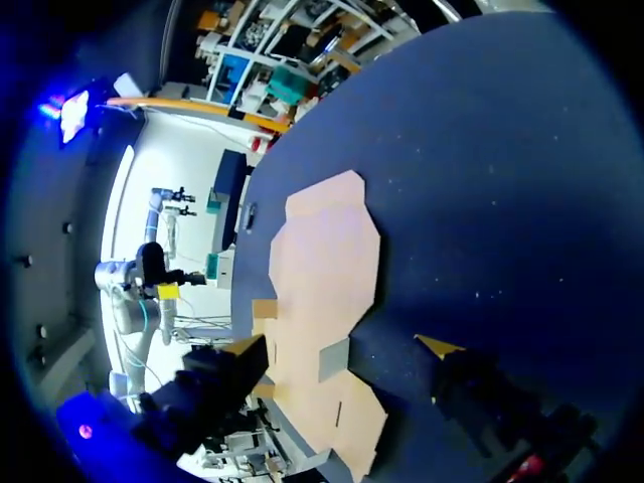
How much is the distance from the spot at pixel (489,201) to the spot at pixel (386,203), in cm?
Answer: ~9.7 cm
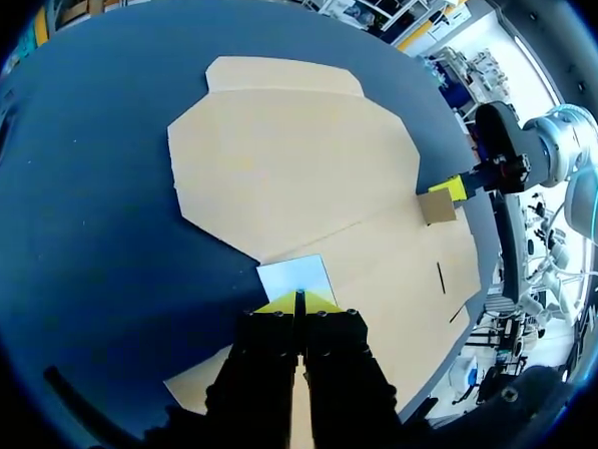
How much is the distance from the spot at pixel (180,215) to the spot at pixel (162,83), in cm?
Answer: ~11.6 cm
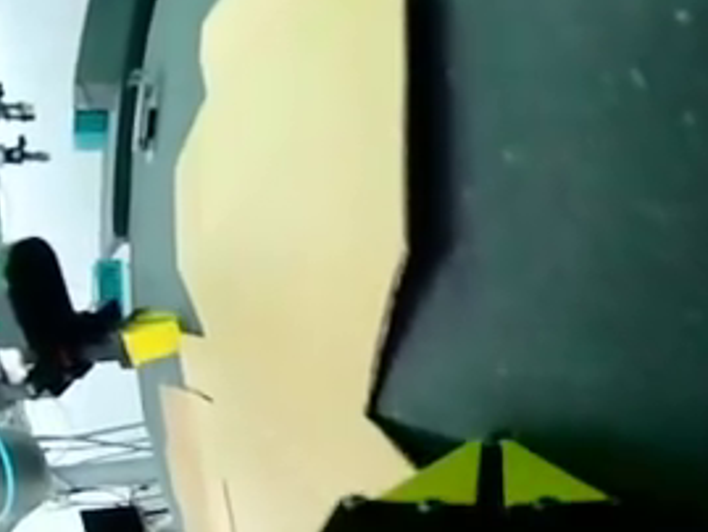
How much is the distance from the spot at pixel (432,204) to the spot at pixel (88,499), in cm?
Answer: ~205.7 cm
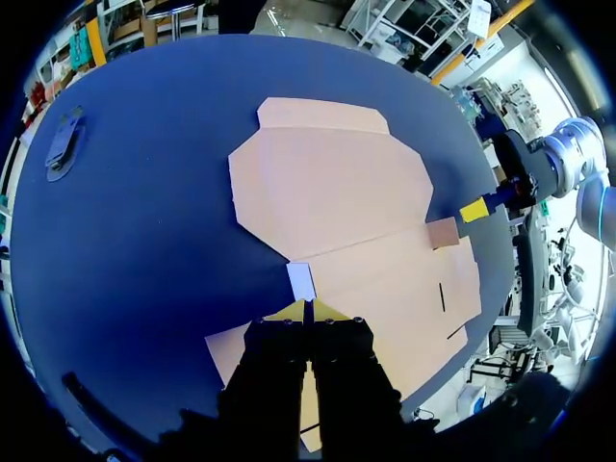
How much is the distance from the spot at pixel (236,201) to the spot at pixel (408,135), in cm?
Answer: ~28.2 cm
